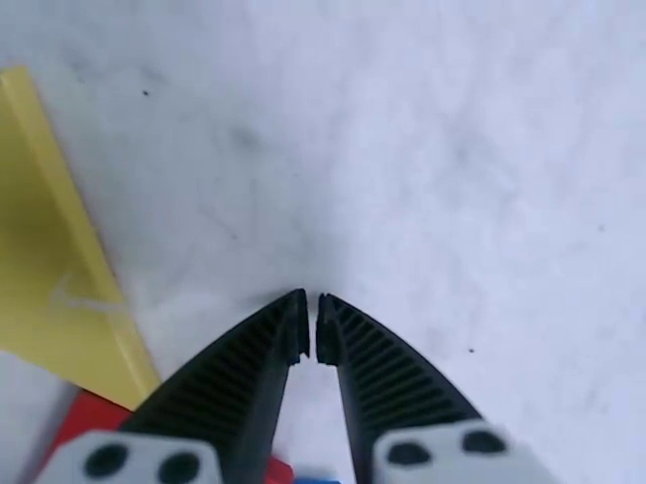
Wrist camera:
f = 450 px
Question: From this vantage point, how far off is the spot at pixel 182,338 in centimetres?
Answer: 13.0 cm

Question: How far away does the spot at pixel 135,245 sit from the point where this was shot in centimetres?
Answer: 11.9 cm

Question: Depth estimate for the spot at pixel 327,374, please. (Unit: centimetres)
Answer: 13.3 cm

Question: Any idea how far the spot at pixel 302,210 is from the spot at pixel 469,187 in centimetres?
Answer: 4.1 cm

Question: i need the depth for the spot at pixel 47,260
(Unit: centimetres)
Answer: 11.3 cm

